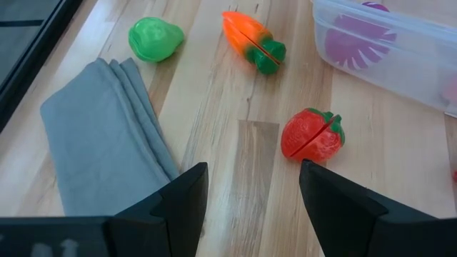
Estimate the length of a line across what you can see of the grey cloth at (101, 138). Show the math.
True size: about 12.2 cm
Opposite edges: (52, 158), (155, 117)
Size in pixels = sqrt((155 - 52)^2 + (158 - 117)^2) = 111 px
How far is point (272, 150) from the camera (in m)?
0.211
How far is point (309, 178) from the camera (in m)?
0.093
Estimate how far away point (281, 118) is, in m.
0.222
